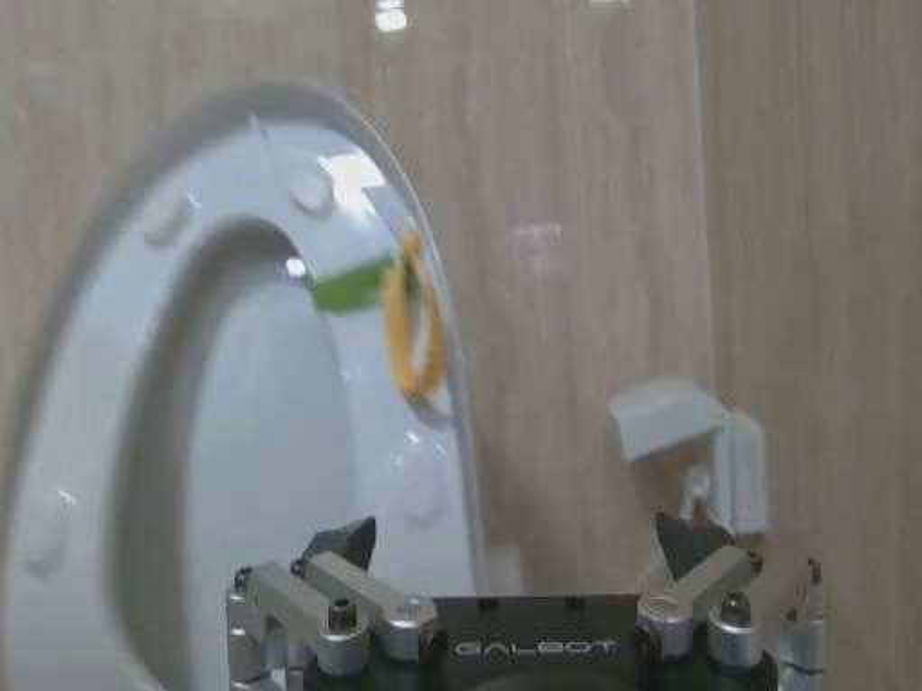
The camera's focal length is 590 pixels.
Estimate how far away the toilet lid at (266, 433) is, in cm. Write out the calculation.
True span ≈ 35.3 cm
Edge pixels: (22, 433), (470, 433)
Apparent span = 470 − 22 = 448 px
Depth = focal length × true span / apparent span = 590 × 35.3 / 448 = 46.5 cm
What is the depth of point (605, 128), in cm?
73.6
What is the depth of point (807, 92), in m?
0.485
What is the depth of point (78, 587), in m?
0.429
